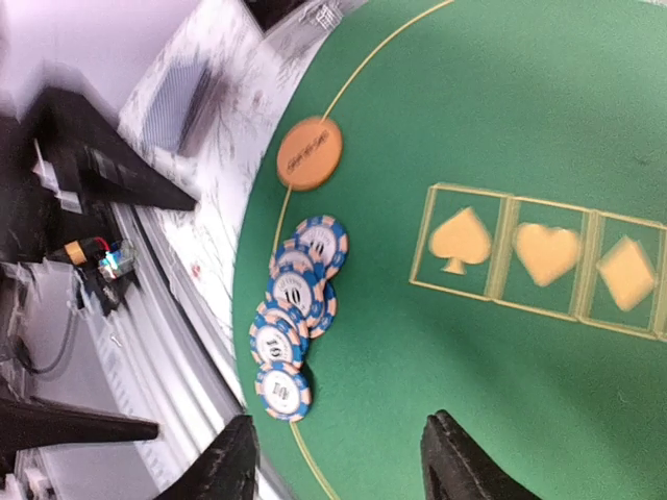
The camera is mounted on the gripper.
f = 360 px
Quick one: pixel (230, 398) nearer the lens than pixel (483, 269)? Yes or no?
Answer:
no
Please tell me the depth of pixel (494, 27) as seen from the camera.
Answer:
about 7.2 in
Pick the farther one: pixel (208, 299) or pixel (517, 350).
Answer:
pixel (208, 299)
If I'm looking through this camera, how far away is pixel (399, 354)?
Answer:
about 7.1 in
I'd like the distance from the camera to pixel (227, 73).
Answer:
about 11.9 in
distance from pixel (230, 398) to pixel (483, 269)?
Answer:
about 7.5 in
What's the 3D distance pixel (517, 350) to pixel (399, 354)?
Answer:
about 2.4 in
